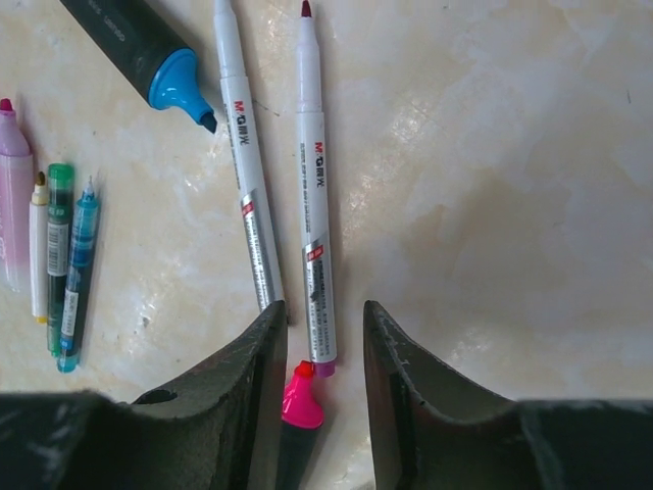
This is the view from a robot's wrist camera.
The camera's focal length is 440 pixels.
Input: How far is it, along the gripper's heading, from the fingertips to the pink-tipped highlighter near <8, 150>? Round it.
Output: roughly 9 cm
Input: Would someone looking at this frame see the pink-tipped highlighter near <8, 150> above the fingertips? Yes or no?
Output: yes
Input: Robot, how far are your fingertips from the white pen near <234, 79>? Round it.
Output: roughly 9 cm
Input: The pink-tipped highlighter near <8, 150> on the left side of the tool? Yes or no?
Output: yes
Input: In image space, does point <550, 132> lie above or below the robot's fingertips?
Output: above
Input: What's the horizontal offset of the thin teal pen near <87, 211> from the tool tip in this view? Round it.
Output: 11 cm left
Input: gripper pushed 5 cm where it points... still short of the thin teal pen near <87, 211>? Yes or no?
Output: yes
